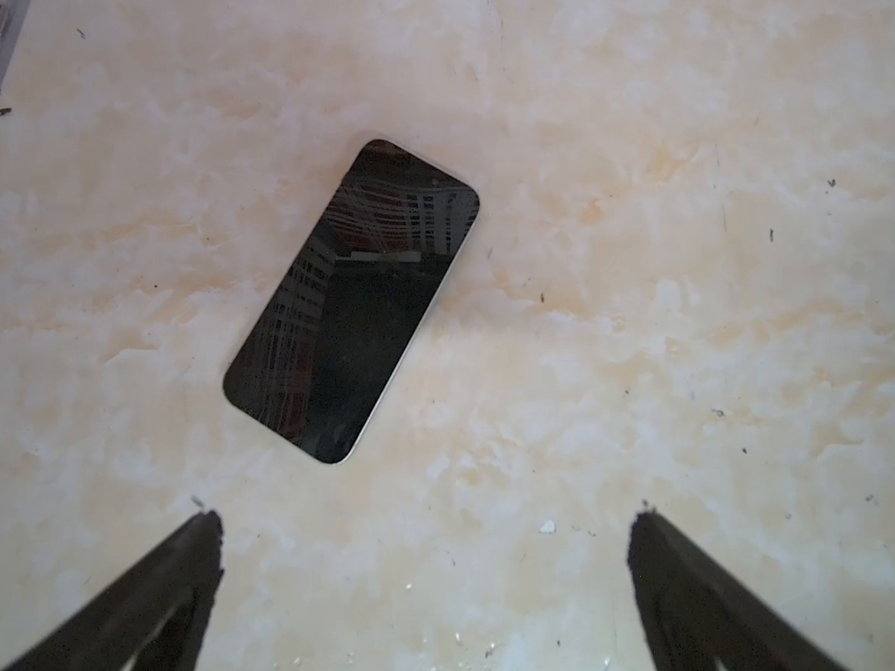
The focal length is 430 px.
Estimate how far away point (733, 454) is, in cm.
20.8
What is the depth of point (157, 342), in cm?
21.5
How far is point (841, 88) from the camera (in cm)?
24.8
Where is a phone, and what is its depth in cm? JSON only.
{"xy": [325, 345], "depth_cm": 20.8}
